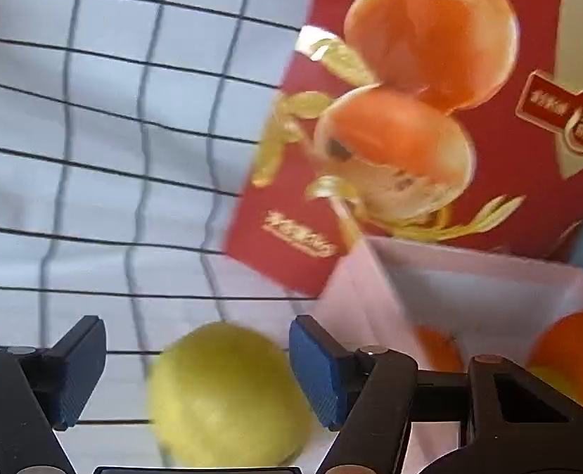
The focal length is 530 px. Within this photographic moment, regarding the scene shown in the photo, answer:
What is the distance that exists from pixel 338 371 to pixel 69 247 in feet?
0.631

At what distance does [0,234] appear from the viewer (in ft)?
0.742

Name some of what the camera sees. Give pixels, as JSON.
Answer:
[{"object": "yellow-green pear", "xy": [229, 396]}]

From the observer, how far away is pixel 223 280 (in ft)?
0.990

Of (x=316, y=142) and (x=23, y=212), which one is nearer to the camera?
(x=23, y=212)

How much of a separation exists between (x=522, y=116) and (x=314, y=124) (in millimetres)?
116

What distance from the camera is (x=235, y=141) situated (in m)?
0.331

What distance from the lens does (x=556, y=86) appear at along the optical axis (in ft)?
0.839

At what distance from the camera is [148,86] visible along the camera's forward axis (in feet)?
0.964

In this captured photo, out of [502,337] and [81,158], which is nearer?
[81,158]

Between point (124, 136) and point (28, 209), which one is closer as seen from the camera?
point (28, 209)

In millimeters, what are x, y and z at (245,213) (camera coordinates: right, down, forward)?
(-26, -14, 305)

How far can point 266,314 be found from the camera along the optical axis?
29.2cm

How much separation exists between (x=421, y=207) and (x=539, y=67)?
10.0cm

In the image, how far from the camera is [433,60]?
24.2cm

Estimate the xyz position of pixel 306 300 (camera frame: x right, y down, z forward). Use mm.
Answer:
(9, 38, 313)

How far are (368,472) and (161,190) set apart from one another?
9.54 inches

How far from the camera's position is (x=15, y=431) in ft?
0.217
